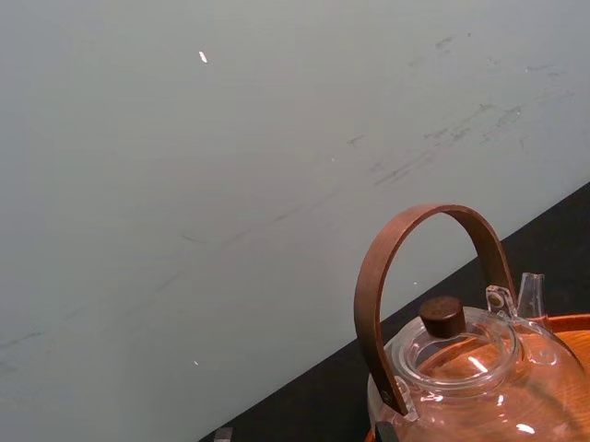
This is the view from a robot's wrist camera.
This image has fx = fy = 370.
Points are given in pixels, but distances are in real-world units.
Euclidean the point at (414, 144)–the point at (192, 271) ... 29 centimetres.
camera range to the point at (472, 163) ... 46 centimetres.
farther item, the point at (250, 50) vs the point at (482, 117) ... The point at (482, 117).
